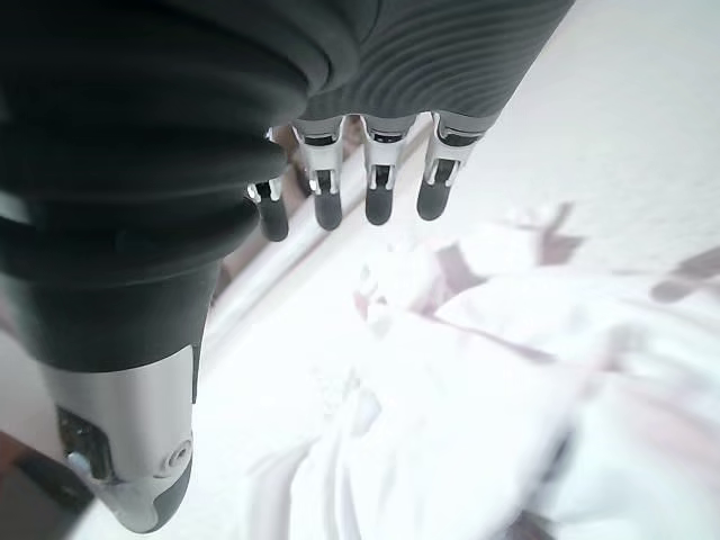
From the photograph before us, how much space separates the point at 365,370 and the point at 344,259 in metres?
0.257

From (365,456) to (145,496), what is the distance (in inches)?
6.66

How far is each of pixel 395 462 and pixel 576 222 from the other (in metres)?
0.193

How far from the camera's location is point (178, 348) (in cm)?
7.6

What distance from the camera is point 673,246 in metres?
0.175

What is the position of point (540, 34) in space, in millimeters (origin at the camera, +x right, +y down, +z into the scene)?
(41, -52, 73)

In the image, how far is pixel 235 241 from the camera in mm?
69

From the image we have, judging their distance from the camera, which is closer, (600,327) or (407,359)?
(600,327)

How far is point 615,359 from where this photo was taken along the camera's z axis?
0.540 feet

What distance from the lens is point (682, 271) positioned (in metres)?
0.165

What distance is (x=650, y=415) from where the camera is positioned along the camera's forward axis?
0.464 feet

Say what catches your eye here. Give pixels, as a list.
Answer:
- white garment (506, 371)

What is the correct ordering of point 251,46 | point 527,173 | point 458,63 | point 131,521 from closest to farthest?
point 251,46, point 458,63, point 131,521, point 527,173

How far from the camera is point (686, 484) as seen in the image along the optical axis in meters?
0.118

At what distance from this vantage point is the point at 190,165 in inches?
2.20

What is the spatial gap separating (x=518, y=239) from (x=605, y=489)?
0.572 ft

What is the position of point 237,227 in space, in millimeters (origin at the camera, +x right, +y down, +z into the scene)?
(-20, -11, 68)

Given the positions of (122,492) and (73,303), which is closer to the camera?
(73,303)
